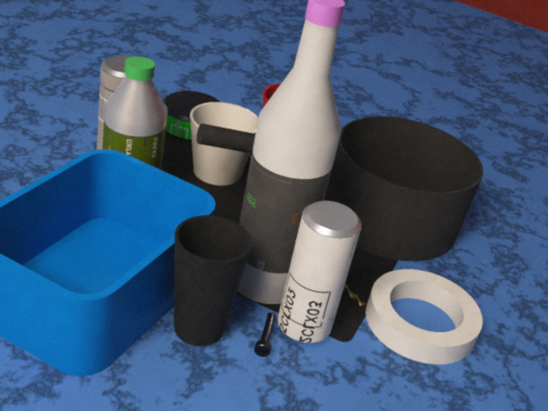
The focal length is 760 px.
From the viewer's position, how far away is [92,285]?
73.6cm

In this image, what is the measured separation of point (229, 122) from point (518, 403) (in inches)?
18.50

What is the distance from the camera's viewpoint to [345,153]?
0.848 meters

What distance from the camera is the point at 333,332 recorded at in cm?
74.5

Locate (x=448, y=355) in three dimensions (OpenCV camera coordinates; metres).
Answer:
(0.166, 0.144, 0.729)

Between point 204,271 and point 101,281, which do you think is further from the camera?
point 101,281

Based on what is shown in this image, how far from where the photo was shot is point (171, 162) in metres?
0.951

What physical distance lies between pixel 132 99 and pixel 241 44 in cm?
55.7

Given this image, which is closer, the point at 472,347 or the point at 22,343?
the point at 22,343

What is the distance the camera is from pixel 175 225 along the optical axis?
0.786 meters

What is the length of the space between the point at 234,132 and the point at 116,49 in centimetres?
48.3

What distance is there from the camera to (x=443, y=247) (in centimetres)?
87.6

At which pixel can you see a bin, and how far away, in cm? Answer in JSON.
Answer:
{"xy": [87, 253], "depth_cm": 77.3}

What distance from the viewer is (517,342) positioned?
0.782 metres

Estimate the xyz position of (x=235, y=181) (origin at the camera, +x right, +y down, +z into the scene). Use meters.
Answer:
(-0.047, -0.030, 0.935)

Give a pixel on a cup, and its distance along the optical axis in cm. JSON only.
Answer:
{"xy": [207, 278], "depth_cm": 64.3}

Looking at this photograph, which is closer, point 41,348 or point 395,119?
point 41,348

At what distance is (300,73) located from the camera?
652mm

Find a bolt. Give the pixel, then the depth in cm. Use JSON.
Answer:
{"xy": [264, 343], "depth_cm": 69.4}

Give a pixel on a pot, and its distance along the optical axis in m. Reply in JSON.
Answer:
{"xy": [398, 162], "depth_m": 0.978}

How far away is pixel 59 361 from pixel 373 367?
284mm
